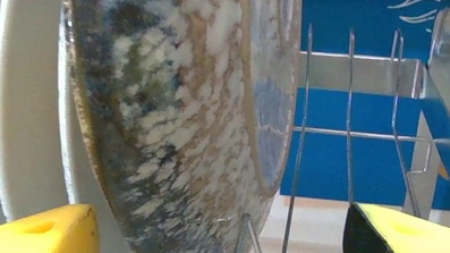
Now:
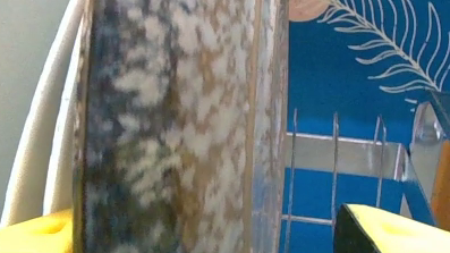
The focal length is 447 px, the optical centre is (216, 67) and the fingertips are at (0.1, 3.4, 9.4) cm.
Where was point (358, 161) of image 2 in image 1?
[375, 80]
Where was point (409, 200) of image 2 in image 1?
[428, 115]
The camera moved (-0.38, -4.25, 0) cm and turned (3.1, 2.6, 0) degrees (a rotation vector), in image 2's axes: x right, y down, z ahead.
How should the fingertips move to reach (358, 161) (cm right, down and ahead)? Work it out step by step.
In image 1: (375, 80)
Lens distortion: small
With the camera's turn undone = (375, 80) rotated by (-3.1, -2.6, 0) degrees = (353, 104)
Shift in y = 104 − 161 = -57 px
Pixels from centre = 104 − 67 = 37 px
Depth = (focal length × move down − pixels from centre × move ahead) ÷ shift = (447 × (-4.25) − 37 × 0) ÷ (-57) = (-1899.75 − 0) ÷ (-57) = -1899.75 ÷ (-57) = 33.3 cm
Right of the camera = (x − centre x) × depth ÷ focal length = (358 − 216) × 33.3 ÷ 447 = 10.6 cm
Down from the camera = (y − centre y) × depth ÷ focal length = (161 − 67) × 33.3 ÷ 447 = 7.0 cm
From the fingertips = (right, down, depth) − fingertips = (10.6, 7.0, 33.3) − (0.1, 3.4, 9.4) = (10.5, 3.6, 23.9) cm
Between the fingers? no
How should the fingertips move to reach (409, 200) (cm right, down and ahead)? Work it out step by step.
In image 1: (428, 115)
Lens distortion: small
With the camera's turn undone = (428, 115) rotated by (-3.1, -2.6, 0) degrees = (405, 138)
Shift in y = 138 − 200 = -62 px
Pixels from centre = 138 − 67 = 71 px
Depth = (focal length × move down − pixels from centre × move ahead) ÷ shift = (447 × (-4.25) − 71 × 0) ÷ (-62) = (-1899.75 − 0) ÷ (-62) = -1899.75 ÷ (-62) = 30.6 cm
Right of the camera ≈ 13.4 cm
Down from the camera ≈ 9.1 cm
From the fingertips = (right, down, depth) − fingertips = (13.4, 9.1, 30.6) − (0.1, 3.4, 9.4) = (13.3, 5.7, 21.2) cm
Between the fingers? no
